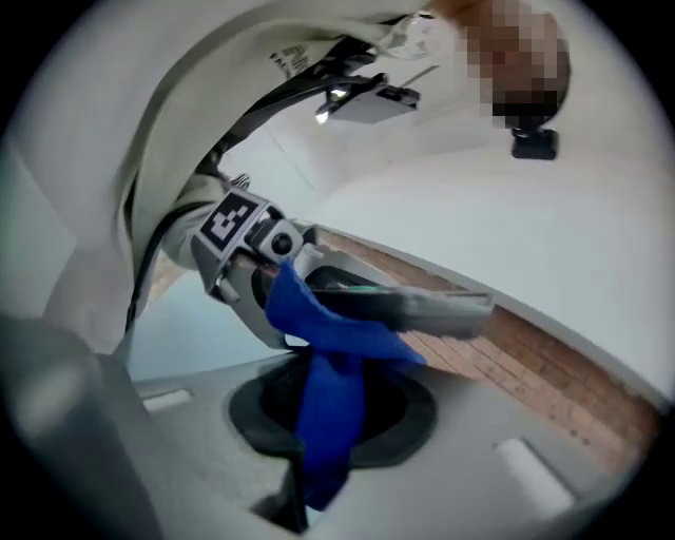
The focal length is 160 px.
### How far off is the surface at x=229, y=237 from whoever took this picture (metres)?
About 0.096 meters

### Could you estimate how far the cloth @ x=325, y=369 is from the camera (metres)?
About 0.081 meters

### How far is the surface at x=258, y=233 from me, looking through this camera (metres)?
About 0.101 meters

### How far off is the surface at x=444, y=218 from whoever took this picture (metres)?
About 0.822 meters

